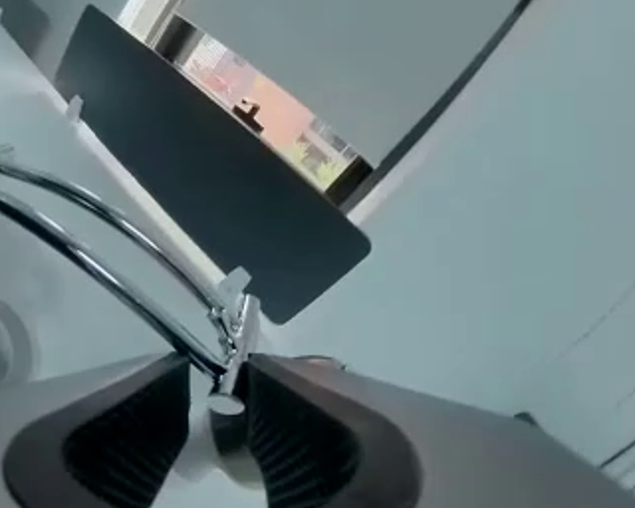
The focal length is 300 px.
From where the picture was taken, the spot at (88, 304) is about 0.317 m away.
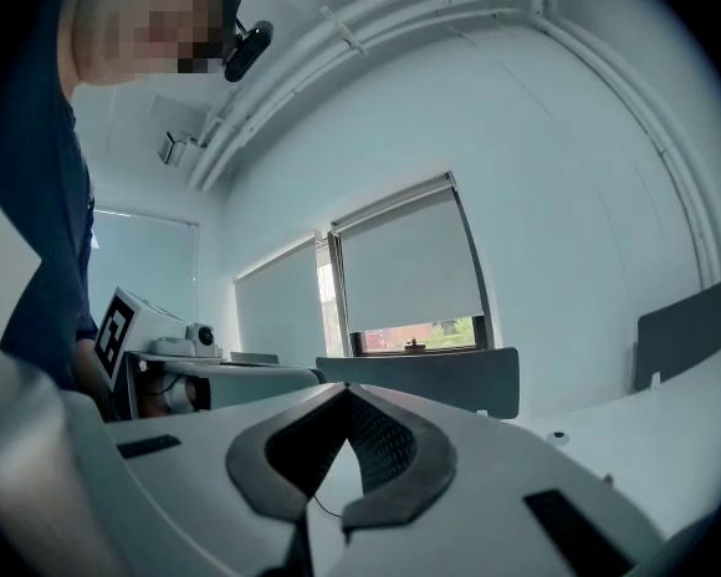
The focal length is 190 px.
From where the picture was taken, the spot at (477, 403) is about 0.486 m away.
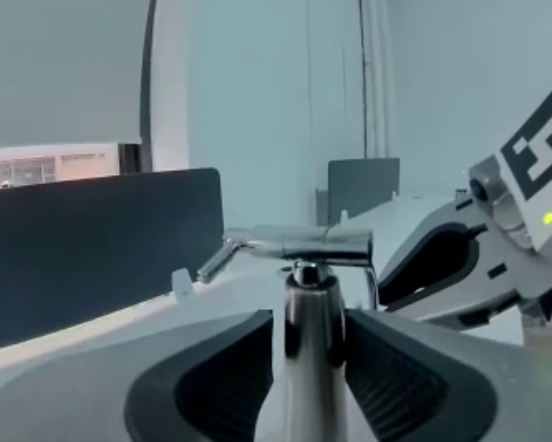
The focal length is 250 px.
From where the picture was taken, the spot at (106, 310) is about 0.417 m away.
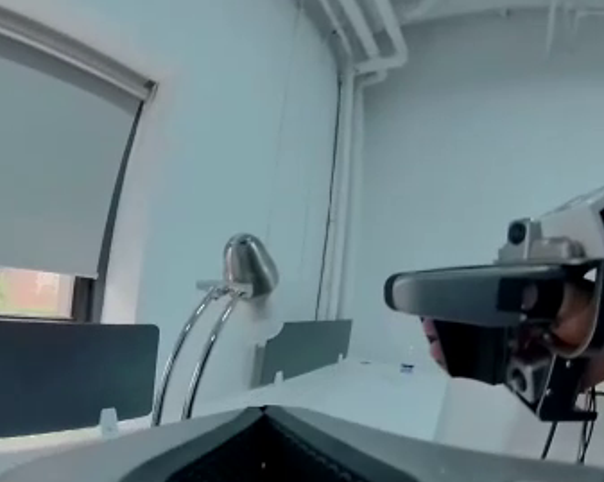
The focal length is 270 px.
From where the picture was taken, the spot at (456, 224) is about 1.534 m away.
